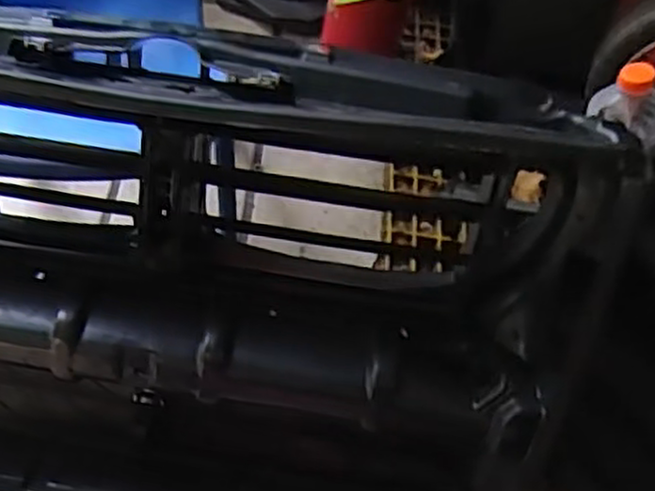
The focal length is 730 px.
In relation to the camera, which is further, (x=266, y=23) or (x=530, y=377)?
(x=266, y=23)

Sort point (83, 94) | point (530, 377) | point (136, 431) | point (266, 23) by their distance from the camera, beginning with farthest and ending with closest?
point (266, 23), point (136, 431), point (530, 377), point (83, 94)

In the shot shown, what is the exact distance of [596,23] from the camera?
1221 mm

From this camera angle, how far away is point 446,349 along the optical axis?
0.78 meters

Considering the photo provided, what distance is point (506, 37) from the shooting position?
4.154ft

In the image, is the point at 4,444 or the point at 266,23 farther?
the point at 266,23

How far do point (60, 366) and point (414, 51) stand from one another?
0.96 meters

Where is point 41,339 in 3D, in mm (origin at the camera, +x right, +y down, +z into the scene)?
(-280, 91, 675)

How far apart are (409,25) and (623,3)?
0.37 meters

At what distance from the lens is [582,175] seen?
2.341ft

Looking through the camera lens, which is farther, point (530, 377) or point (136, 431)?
point (136, 431)

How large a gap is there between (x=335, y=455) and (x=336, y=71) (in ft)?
1.44

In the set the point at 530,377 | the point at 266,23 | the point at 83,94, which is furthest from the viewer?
the point at 266,23

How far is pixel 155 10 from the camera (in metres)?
0.94

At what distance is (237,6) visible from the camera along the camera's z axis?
1.41m

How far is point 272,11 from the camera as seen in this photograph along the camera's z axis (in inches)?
55.14

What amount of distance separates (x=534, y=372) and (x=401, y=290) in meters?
0.16

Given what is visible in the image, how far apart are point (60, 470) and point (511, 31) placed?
0.95m

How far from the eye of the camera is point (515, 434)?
2.308ft

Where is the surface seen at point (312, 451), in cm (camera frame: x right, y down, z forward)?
(-2.0, 24.7, 85.1)

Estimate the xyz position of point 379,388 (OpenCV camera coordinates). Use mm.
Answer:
(47, 139, 706)

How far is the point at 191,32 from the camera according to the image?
712mm

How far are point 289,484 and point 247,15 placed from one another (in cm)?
90.8
